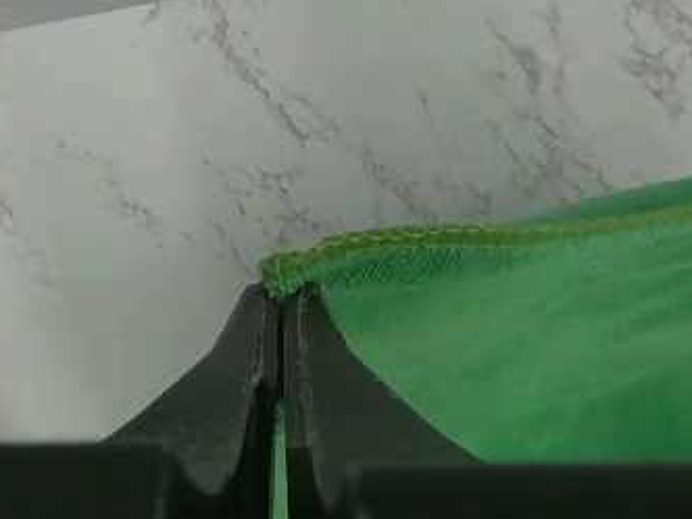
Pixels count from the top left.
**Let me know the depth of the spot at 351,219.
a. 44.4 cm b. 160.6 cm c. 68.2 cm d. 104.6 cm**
a

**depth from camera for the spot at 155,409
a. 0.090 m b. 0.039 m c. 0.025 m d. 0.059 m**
a

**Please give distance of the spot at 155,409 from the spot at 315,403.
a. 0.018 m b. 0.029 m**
a

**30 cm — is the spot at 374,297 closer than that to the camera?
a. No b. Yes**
b

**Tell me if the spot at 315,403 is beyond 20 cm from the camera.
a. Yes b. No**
b

